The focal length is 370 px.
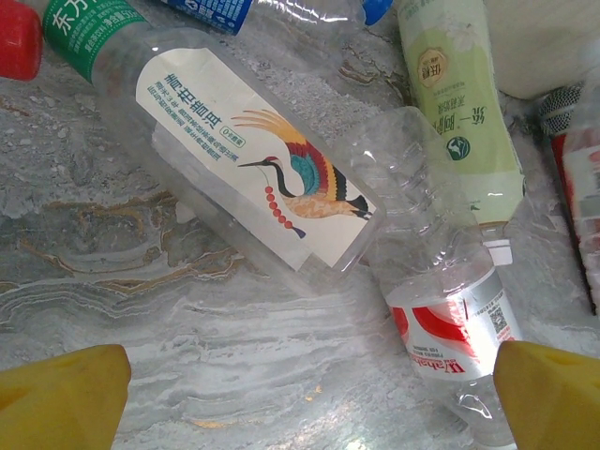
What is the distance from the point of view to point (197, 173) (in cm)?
15.7

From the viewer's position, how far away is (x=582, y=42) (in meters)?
0.30

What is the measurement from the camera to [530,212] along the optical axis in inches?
13.75

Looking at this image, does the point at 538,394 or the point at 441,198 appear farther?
the point at 441,198

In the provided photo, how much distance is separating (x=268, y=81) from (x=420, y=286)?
0.528 feet

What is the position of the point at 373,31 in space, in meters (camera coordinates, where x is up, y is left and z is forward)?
(0.159, -0.057, 0.300)

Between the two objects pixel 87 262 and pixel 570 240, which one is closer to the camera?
pixel 87 262

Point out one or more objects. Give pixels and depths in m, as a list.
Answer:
- crane-label bottle (253, 169): 0.158 m

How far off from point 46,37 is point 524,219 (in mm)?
377

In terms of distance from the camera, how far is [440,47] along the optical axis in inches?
10.27

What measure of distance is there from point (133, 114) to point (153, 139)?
1.2 centimetres

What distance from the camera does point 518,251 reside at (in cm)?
33.0

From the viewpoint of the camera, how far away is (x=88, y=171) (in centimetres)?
18.2

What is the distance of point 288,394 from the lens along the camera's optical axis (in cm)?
20.6

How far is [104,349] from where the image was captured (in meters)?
0.09

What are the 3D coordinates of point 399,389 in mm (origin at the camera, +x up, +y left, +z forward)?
(-108, -63, 241)

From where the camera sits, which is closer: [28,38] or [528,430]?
[528,430]

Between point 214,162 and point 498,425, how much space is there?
219mm
